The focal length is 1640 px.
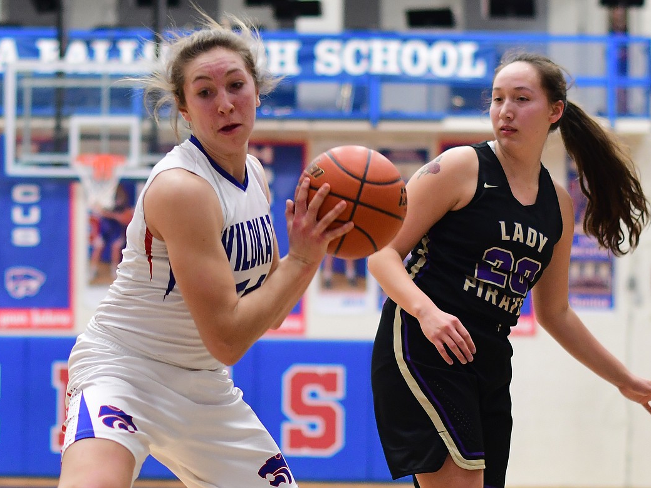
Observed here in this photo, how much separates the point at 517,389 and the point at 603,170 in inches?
408

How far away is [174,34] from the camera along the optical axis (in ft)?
17.3

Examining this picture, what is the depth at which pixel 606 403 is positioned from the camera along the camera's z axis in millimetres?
16351

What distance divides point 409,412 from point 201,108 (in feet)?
4.28

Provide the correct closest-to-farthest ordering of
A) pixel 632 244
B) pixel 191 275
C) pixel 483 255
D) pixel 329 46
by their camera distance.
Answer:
pixel 191 275
pixel 483 255
pixel 632 244
pixel 329 46

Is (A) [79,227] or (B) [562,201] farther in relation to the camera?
(A) [79,227]

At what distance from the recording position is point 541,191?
5.70 meters

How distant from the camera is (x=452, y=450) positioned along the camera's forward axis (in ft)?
17.0

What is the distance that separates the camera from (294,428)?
13784mm

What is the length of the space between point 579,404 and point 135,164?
500cm

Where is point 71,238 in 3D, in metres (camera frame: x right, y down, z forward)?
(-2.64, -0.06, 17.10)

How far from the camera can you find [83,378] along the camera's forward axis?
190 inches

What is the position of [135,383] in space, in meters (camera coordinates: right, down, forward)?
(-0.56, 0.41, 4.82)

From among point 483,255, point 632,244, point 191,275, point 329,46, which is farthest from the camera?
point 329,46

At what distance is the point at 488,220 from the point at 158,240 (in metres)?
1.20

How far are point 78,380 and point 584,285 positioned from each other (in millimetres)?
12378

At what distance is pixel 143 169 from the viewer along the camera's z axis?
49.7 ft

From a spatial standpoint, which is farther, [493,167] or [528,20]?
[528,20]

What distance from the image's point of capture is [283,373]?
1386 centimetres

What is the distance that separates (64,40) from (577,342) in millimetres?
10315

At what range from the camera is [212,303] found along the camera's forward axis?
438 cm

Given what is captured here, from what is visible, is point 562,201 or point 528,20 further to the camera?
point 528,20

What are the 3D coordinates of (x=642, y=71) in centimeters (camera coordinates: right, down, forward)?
(321, -175, 1664)
